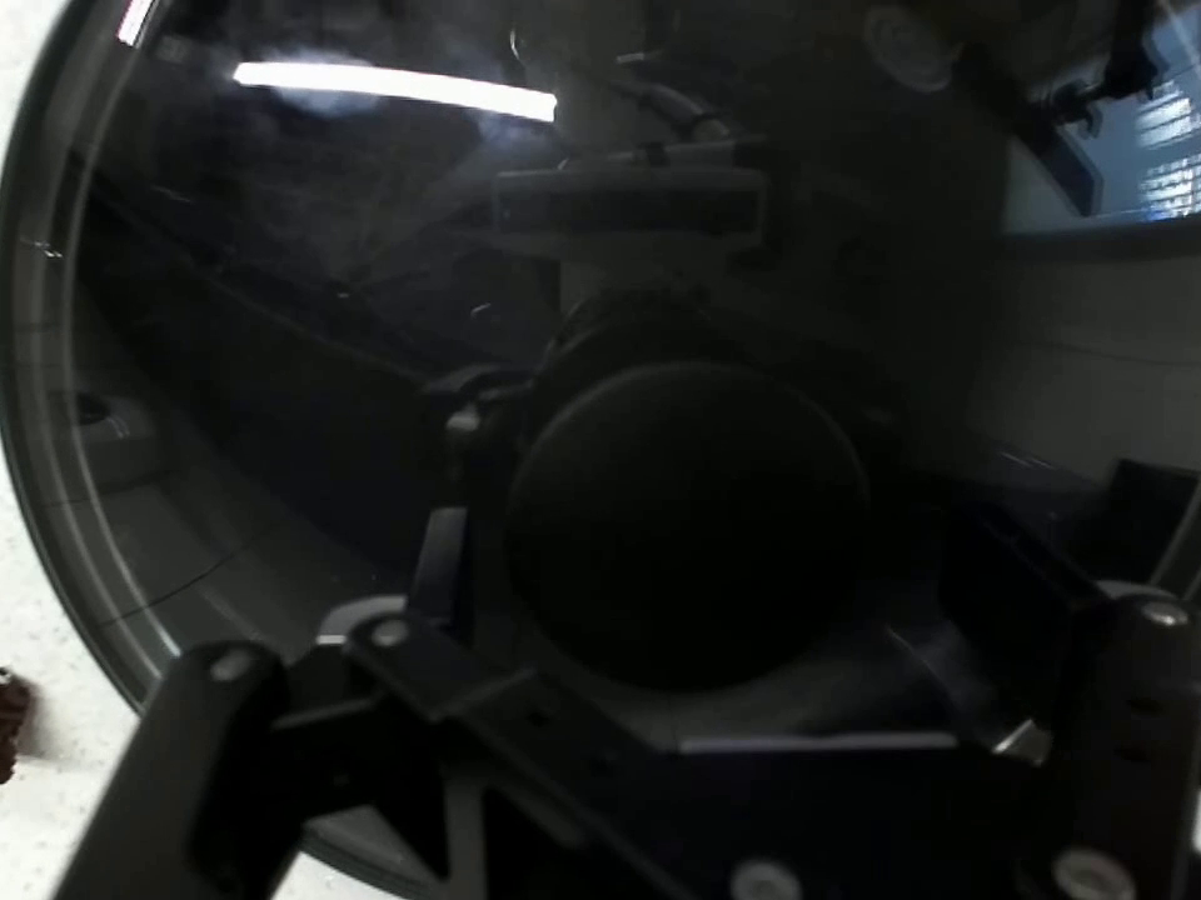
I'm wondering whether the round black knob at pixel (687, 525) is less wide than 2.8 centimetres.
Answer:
no
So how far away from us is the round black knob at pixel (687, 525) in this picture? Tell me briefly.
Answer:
The z-distance from the camera to the round black knob at pixel (687, 525) is 14.4 centimetres.
